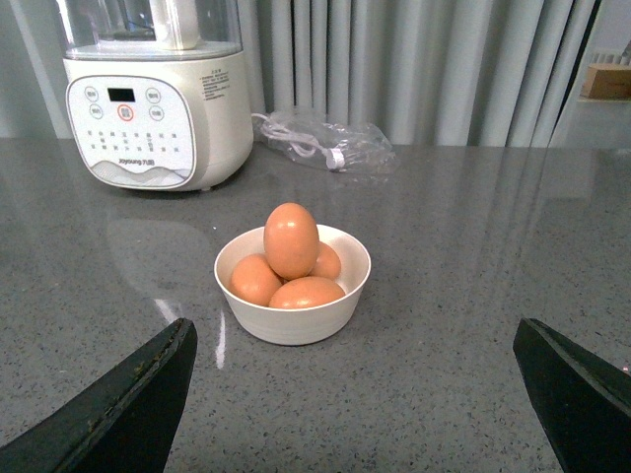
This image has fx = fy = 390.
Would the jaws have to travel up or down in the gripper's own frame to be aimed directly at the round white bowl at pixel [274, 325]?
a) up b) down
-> b)
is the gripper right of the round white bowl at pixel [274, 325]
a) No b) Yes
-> b)
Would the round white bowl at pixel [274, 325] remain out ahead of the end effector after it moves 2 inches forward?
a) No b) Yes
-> b)
